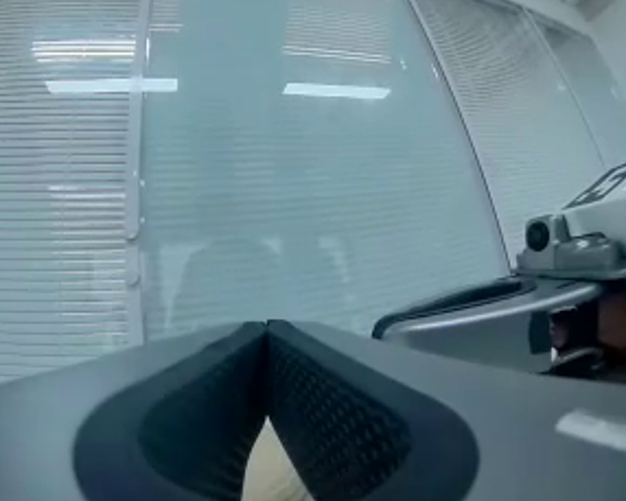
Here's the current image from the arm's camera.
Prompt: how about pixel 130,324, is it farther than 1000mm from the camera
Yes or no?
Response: No

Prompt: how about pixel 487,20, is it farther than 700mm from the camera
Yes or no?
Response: Yes

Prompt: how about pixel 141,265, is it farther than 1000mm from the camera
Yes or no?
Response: No

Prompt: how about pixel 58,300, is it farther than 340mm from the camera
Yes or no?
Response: Yes

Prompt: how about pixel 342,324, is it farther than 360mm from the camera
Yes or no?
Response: Yes

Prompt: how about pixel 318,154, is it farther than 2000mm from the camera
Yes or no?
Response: No

